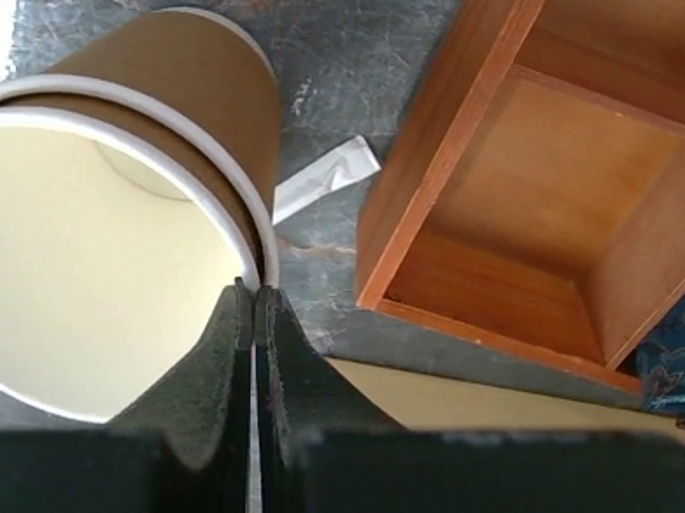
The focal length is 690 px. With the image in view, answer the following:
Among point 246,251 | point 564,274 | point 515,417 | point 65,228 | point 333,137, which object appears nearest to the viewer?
point 246,251

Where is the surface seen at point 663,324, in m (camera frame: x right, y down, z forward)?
(0.100, 0.021, 0.228)

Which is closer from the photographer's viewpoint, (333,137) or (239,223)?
(239,223)

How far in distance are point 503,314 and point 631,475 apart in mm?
212

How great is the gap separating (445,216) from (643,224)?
66mm

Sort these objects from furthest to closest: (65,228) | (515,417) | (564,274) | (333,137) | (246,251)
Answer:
(515,417), (564,274), (333,137), (65,228), (246,251)

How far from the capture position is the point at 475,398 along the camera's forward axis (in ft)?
1.016

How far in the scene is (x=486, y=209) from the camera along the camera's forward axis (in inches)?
10.09

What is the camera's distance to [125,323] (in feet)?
0.584

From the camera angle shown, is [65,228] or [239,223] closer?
[239,223]

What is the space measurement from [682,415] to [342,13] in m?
0.174

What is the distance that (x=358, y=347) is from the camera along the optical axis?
12.07 inches

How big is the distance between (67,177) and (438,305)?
125 millimetres

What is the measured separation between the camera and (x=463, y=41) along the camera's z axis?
0.658 ft

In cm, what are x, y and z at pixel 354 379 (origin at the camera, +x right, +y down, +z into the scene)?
(0.5, 5.2, 30.3)

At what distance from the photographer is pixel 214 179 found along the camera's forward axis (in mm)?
132

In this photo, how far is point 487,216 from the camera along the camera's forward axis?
25.8cm

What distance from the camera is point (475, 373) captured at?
31.5cm

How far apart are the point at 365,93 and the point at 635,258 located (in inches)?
4.23

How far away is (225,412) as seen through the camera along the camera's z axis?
0.083m

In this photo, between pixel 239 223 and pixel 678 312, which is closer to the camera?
pixel 239 223

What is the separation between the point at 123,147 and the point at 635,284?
0.185 meters

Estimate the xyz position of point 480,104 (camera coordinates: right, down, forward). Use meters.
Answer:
(0.036, -0.040, 0.182)
